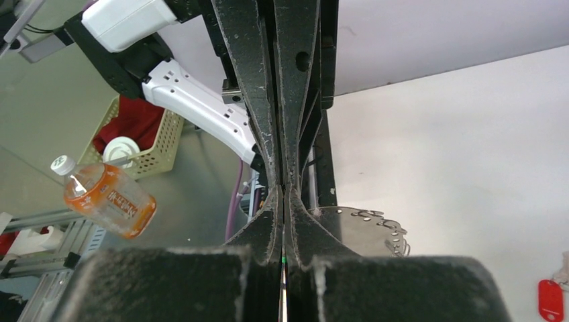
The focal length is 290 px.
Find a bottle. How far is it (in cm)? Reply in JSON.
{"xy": [105, 196], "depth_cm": 50.3}
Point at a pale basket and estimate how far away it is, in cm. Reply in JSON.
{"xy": [153, 161], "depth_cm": 65.3}
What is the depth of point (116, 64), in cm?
38.6
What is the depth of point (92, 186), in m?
0.489
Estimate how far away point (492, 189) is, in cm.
44.4
